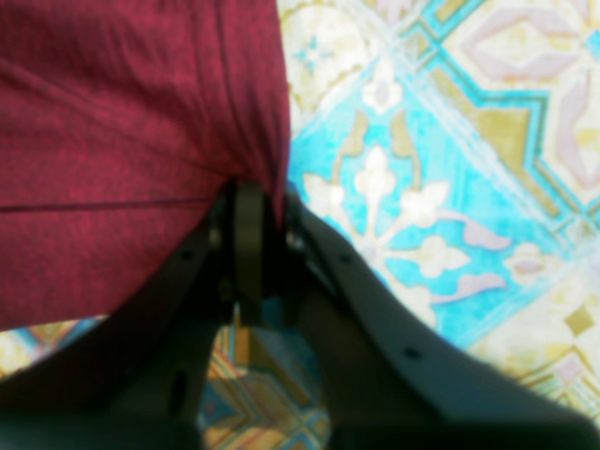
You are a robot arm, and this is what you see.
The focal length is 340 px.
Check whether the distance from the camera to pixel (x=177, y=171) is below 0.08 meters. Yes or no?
No.
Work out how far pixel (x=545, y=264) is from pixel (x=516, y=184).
0.026 meters.
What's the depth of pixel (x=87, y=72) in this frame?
0.106 meters.
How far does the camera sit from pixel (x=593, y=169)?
0.110 meters.
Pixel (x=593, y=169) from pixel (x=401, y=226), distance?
0.056 meters.
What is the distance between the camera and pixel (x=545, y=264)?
0.113 meters.
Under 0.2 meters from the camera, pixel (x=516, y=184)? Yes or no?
Yes.
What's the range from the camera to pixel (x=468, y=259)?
0.114 meters.
